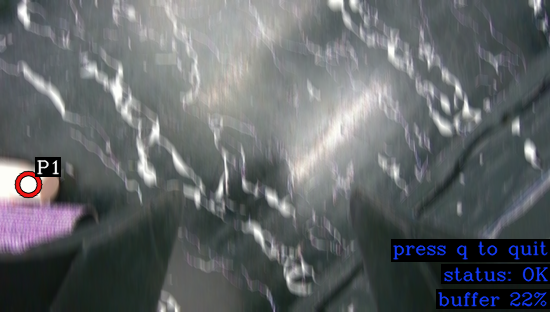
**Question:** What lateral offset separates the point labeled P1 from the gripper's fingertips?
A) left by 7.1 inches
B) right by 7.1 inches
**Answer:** A

